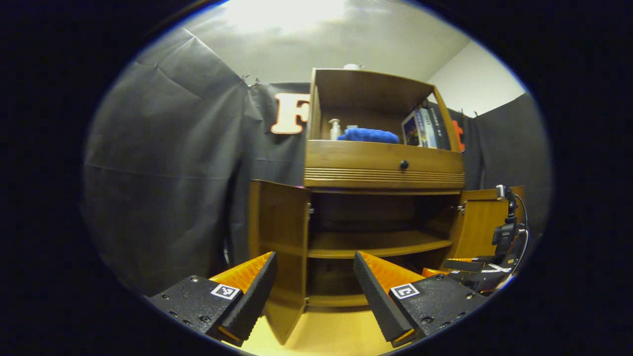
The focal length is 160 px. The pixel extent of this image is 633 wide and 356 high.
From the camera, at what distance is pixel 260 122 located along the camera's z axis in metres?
0.772

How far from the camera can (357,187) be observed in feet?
1.275

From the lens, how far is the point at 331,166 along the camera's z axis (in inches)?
15.78

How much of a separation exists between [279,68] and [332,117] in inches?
22.09

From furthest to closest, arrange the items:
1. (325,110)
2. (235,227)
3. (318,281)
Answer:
(325,110) > (235,227) > (318,281)

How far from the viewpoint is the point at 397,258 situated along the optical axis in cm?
69.7

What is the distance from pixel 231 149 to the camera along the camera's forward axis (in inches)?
23.09

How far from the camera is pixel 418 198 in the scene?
0.657 metres

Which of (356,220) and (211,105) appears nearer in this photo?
(211,105)

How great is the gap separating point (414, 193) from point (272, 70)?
1121mm

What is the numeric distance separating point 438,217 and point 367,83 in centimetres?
71.5

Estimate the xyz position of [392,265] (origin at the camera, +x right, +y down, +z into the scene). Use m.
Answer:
(0.061, 0.078, 0.100)

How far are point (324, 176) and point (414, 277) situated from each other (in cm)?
33.5

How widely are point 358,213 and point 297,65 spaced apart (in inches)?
42.63

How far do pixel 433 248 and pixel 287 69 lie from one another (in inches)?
51.50

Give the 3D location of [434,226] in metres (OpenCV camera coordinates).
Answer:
(0.488, 0.212, 0.494)

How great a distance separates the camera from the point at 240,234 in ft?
2.133

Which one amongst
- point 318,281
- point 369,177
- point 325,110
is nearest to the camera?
point 369,177

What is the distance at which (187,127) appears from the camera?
38.8 cm

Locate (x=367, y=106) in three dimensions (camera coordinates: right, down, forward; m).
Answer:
(0.275, -0.455, 0.736)

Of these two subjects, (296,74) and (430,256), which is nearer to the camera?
(430,256)

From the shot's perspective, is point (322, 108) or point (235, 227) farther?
point (322, 108)

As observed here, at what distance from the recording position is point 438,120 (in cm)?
48.5
